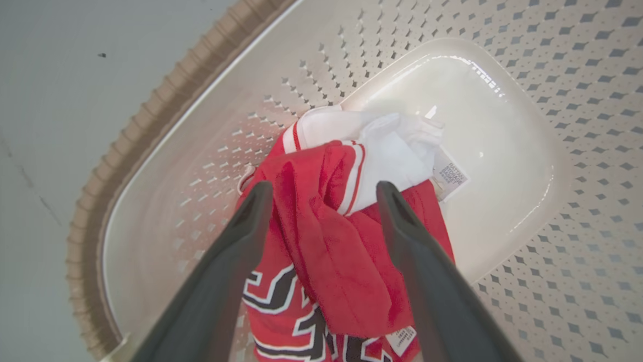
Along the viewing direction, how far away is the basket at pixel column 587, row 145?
~178 millimeters

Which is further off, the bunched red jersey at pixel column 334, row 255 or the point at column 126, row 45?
The point at column 126, row 45

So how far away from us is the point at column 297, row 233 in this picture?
~129 millimeters

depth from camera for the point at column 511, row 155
~213 millimeters

